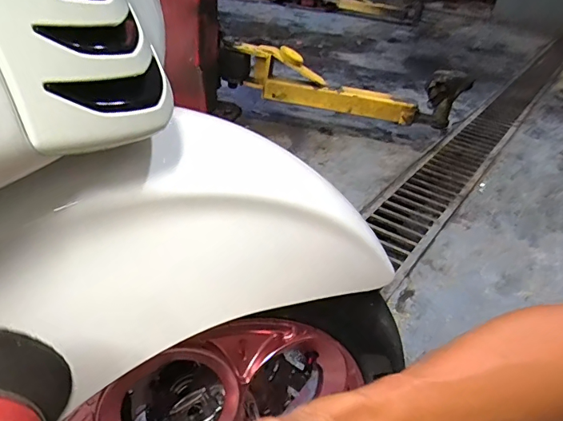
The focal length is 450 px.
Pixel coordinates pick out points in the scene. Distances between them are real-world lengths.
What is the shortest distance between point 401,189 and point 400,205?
3.41 inches

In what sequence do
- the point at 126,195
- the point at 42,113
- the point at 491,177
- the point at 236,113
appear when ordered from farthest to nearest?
the point at 236,113, the point at 491,177, the point at 126,195, the point at 42,113

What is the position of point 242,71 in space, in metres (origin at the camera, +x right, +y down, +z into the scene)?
(-0.148, -0.534, 1.713)

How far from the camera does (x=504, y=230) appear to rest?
1.272 metres

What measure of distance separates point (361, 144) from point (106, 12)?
4.794ft

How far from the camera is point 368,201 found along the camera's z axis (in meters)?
1.309

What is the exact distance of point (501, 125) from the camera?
197.3cm

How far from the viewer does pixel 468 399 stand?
0.294 metres

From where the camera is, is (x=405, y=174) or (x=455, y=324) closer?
(x=455, y=324)

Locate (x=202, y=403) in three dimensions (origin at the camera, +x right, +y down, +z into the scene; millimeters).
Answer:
(-79, 194, 450)

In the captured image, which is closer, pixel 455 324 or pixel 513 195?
pixel 455 324

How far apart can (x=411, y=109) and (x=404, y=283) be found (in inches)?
31.96

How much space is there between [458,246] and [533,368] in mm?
914

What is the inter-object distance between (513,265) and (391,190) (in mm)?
409

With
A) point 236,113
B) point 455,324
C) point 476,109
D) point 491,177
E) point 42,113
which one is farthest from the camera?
point 476,109

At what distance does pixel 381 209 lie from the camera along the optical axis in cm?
129.4

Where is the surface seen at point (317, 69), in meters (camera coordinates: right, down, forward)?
(0.197, -0.777, 2.456)

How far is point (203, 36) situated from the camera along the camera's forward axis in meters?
1.514

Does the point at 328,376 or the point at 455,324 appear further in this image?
the point at 455,324

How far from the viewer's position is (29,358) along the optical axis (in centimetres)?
20.4

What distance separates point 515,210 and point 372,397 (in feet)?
4.185

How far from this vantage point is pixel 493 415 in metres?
0.301

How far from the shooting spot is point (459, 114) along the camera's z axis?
202.0cm
